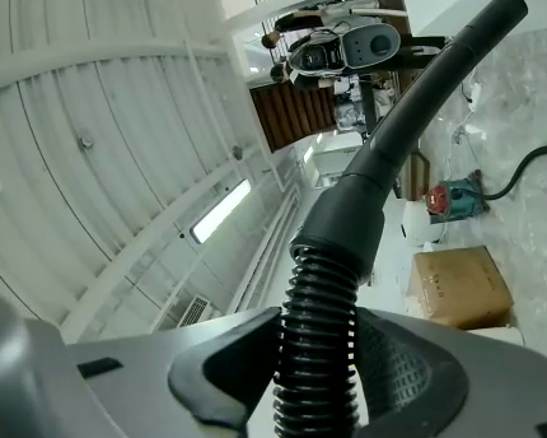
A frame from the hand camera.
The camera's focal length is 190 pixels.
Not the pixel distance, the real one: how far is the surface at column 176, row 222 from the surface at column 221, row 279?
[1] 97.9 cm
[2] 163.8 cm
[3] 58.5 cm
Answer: 1
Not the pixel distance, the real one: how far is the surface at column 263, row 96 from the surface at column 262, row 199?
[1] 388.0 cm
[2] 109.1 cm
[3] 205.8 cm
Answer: 3
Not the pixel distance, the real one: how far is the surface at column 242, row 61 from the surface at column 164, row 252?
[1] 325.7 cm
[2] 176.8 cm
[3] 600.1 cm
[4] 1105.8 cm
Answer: 1
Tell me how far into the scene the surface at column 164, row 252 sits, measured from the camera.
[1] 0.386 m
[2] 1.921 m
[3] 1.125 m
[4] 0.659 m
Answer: 2
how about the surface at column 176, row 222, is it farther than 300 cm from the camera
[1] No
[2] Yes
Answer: 1
